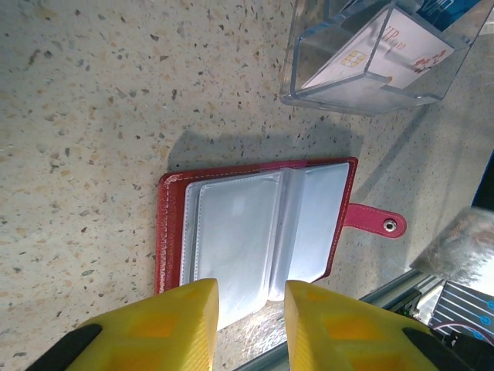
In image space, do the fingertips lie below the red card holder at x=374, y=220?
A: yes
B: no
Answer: A
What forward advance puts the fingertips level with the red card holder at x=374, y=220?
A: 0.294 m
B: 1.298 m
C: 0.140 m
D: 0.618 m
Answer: C
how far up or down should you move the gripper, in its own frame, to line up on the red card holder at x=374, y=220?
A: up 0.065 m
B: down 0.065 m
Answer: B
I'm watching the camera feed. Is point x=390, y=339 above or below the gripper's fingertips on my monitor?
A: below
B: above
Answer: A
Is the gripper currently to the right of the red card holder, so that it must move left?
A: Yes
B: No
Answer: B
